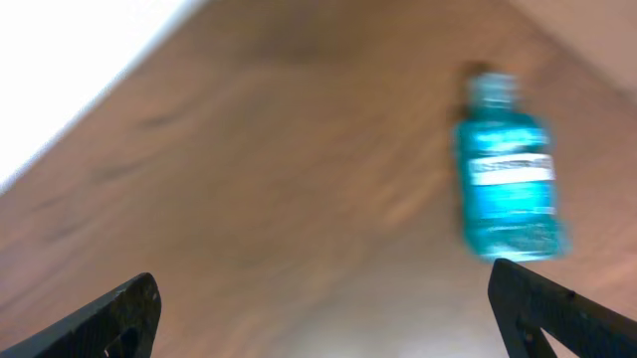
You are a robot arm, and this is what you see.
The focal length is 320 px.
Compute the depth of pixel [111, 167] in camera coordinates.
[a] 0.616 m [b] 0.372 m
b

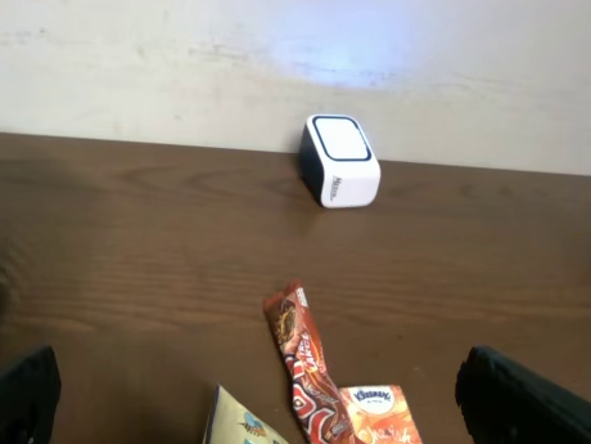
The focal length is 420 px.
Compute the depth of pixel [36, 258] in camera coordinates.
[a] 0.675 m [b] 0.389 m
b

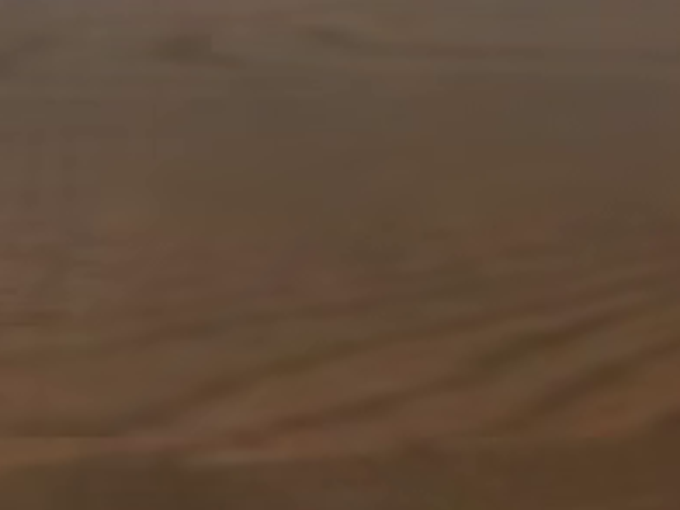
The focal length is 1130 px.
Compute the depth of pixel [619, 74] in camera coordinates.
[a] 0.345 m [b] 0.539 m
b

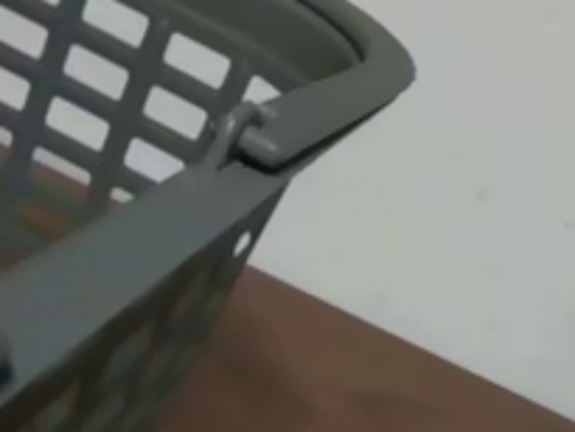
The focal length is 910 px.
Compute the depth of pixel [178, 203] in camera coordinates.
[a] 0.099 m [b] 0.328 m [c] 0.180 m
c

